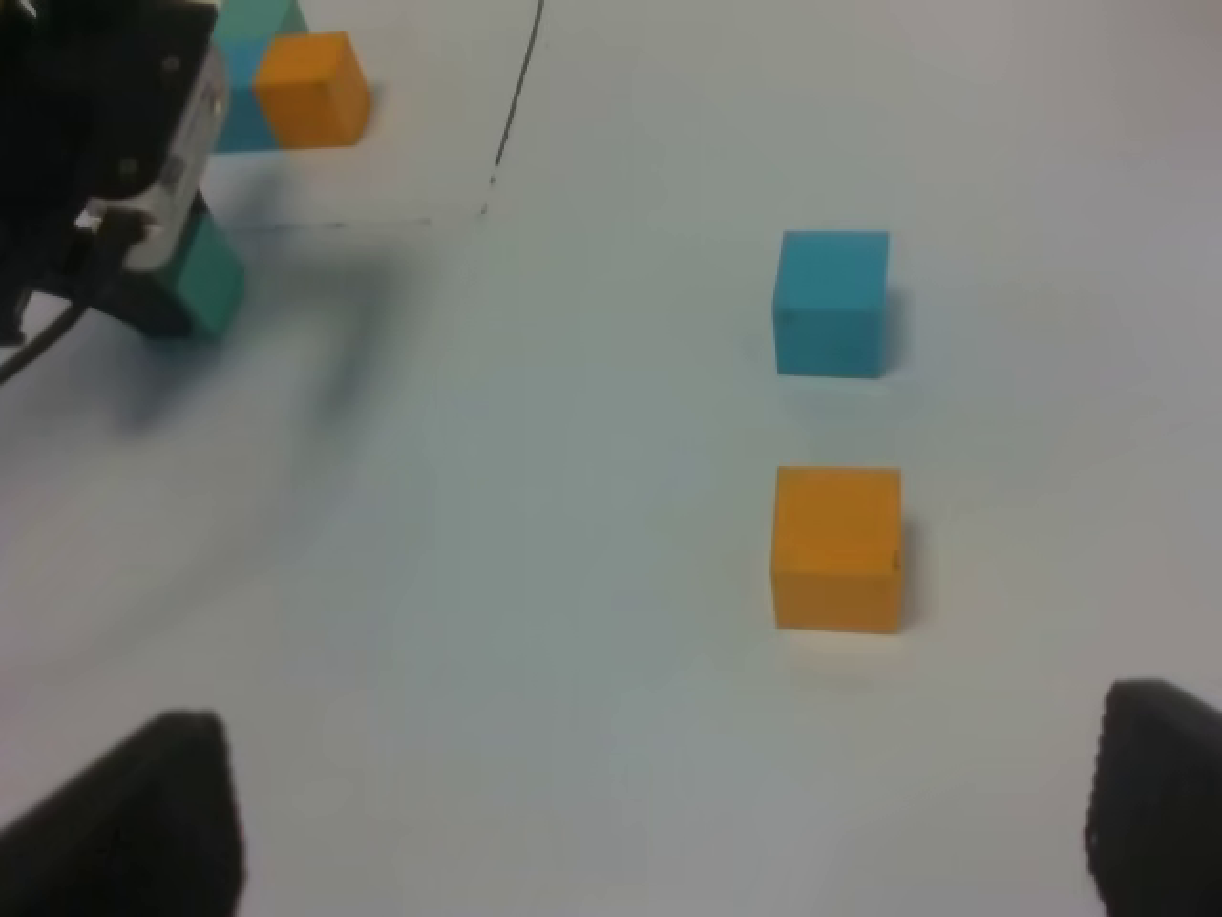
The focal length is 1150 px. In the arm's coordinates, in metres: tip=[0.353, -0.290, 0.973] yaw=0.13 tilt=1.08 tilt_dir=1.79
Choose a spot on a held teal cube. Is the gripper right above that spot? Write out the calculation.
Held teal cube: at (193, 277)
Going straight down, the gripper lands: below the image
Offset right in the image ≈ -0.203 m
Offset up in the image ≈ 0.305 m
Image right, in the arm's axes = (cos(yaw), sin(yaw)) = (cos(0.13), sin(0.13)) = (0.992, 0.130)
Image up, in the arm's axes = (-sin(yaw), cos(yaw)) = (-0.130, 0.992)
Move = offset right · image right + offset up · image up = -0.203 · (0.992, 0.130) + 0.305 · (-0.130, 0.992) = (-0.241, 0.276) m
Target = tip + move = (0.353, -0.290) + (-0.241, 0.276) = (0.112, -0.014) m
Distance to move = √((-0.241)² + 0.276²) = 0.366 m
Lined up (within 0.02 m)? 0.366 ≥ 0.02, so no
